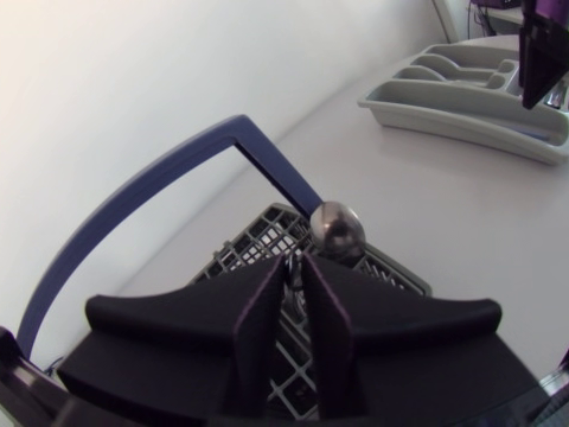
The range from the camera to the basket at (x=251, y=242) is 20.6 cm.
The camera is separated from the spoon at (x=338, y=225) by 12.6 cm.
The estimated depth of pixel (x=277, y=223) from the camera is 20.6 cm.
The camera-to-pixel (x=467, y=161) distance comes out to 27.5 cm.
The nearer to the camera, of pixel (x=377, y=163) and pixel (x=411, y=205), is pixel (x=411, y=205).
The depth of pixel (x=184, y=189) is 58.9 cm.
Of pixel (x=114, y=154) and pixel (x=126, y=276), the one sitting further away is pixel (x=126, y=276).
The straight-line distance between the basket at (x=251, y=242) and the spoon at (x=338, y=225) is 9.6 cm.
